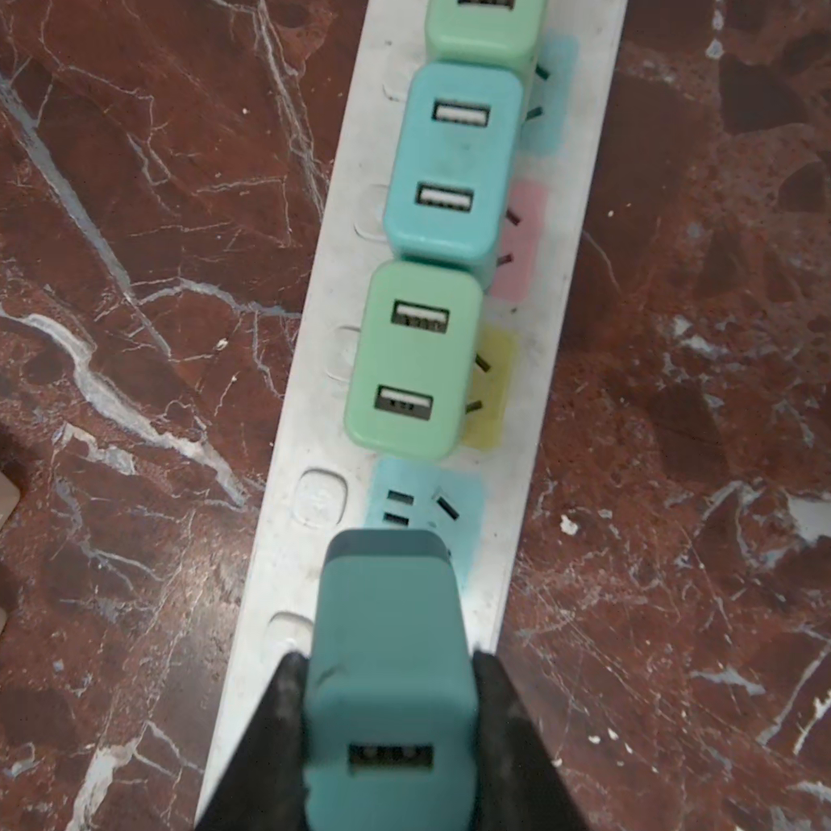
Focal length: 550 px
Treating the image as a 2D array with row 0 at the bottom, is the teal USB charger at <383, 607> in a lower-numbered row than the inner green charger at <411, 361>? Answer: yes
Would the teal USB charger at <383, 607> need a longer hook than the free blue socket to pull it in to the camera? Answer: no
